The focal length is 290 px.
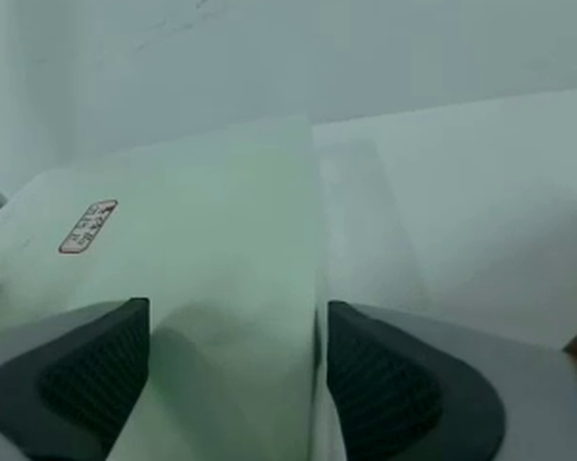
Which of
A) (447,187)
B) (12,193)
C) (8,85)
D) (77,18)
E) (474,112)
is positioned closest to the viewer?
(447,187)

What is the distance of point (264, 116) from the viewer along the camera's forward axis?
1.760ft

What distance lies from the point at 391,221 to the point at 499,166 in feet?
0.377

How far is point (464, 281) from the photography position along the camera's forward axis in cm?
17.2

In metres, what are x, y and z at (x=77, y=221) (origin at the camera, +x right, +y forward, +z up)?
(-0.119, 0.141, 0.000)

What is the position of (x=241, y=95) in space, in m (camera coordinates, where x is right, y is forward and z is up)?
(-0.085, 0.505, 0.256)

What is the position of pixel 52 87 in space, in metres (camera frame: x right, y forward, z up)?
(-0.564, 0.494, 0.322)

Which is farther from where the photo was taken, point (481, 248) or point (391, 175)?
point (391, 175)

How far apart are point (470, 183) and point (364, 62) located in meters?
0.337

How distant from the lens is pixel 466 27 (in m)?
0.388

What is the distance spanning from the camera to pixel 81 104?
1.733 feet

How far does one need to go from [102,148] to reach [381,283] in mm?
722

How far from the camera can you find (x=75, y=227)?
138 millimetres

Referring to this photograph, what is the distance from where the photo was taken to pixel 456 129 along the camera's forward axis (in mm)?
272

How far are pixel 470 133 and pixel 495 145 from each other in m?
0.029

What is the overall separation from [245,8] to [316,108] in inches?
8.88

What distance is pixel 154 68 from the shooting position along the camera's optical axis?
1.527 feet

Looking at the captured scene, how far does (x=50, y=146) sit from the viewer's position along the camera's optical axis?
0.631 meters

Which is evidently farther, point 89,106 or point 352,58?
point 89,106

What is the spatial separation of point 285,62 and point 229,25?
11.9 cm

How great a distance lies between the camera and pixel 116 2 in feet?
1.196

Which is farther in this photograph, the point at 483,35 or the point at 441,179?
the point at 483,35

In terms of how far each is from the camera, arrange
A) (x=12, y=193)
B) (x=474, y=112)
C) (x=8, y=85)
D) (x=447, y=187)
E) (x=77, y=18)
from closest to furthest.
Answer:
(x=447, y=187)
(x=474, y=112)
(x=77, y=18)
(x=8, y=85)
(x=12, y=193)
